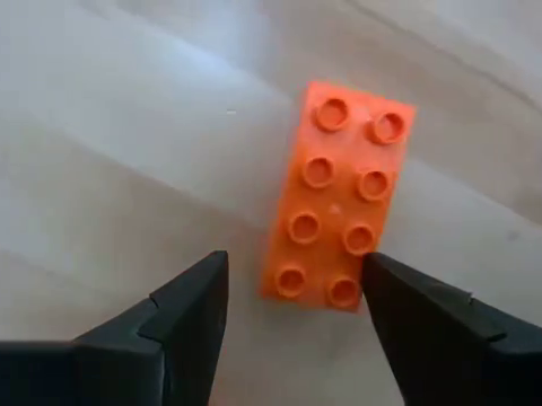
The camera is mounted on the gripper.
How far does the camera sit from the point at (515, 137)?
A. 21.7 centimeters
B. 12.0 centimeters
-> B. 12.0 centimeters
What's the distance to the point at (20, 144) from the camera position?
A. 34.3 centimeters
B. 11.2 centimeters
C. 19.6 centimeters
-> B. 11.2 centimeters
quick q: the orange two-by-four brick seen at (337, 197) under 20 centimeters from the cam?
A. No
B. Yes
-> B. Yes
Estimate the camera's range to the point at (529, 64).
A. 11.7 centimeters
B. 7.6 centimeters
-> A. 11.7 centimeters
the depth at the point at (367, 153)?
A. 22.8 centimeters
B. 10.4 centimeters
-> B. 10.4 centimeters
